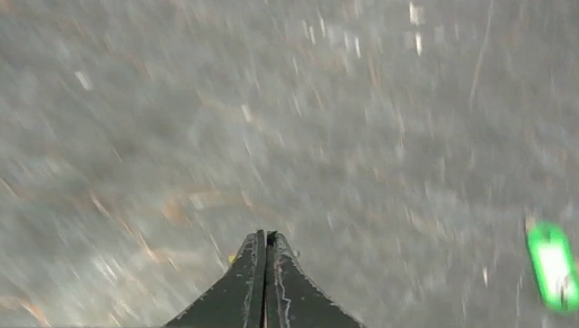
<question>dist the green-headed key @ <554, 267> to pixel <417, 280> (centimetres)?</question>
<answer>7.8 centimetres</answer>
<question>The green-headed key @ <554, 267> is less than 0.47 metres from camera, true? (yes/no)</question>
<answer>yes</answer>
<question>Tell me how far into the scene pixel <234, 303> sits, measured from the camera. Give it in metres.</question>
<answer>0.089 metres</answer>
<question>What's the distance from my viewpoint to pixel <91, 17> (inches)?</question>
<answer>12.8 inches</answer>
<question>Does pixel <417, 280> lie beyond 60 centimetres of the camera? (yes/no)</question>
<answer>no</answer>
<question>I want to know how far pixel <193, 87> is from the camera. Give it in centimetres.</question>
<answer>30.8 centimetres</answer>
